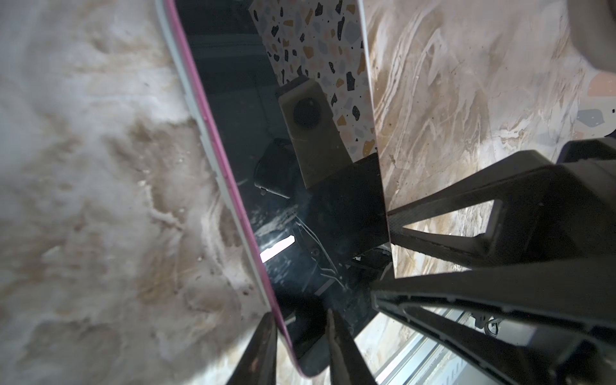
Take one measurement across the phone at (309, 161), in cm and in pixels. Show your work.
Actual span ≈ 7.6 cm
Endpoints: (221, 192), (375, 140)
Apparent span = √((375 − 221)² + (192 − 140)²) = 163 px
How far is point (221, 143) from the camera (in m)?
0.077
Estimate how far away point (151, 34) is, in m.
0.066
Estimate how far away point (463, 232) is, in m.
0.205
